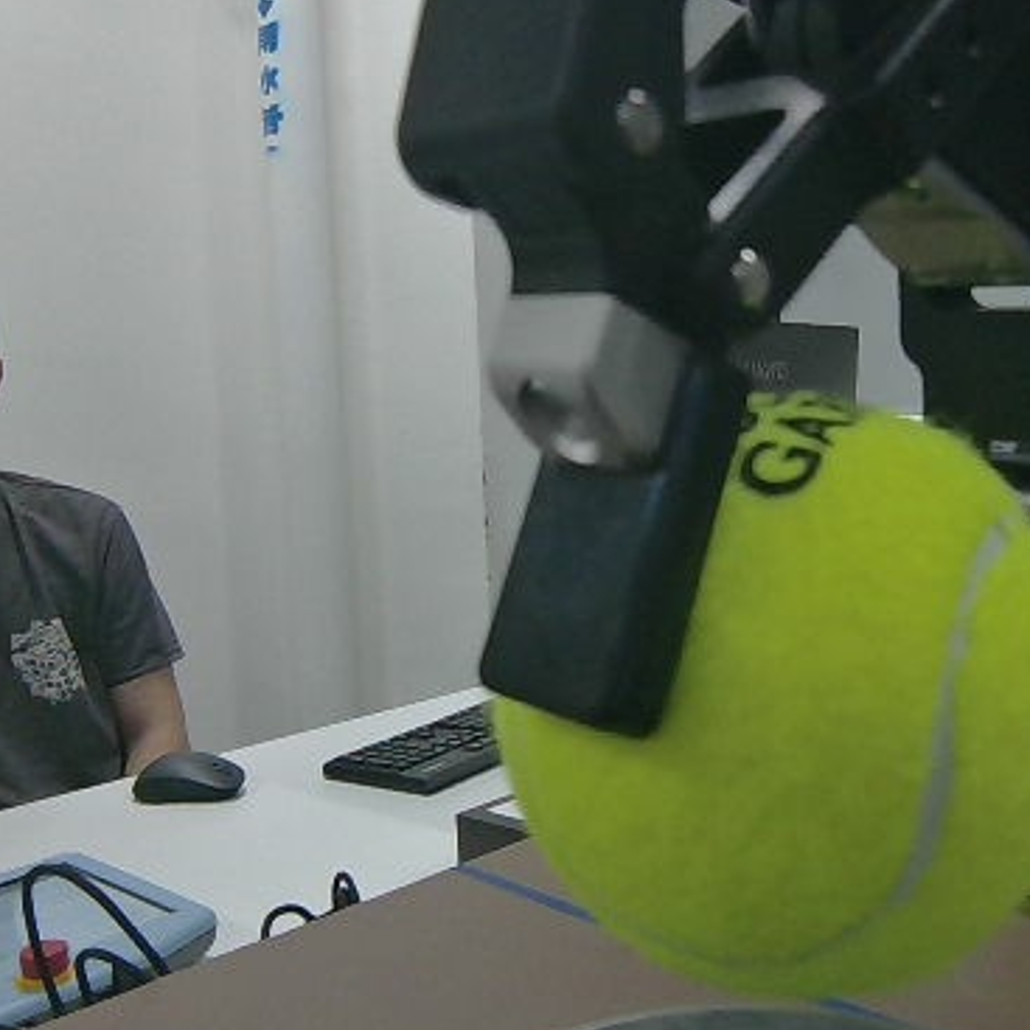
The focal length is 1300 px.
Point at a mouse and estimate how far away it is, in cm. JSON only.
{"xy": [186, 776], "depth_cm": 125.5}
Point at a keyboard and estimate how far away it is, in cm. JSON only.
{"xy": [427, 759], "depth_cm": 131.2}
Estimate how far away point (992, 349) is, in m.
0.193
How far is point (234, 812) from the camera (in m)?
1.212
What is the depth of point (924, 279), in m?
0.193
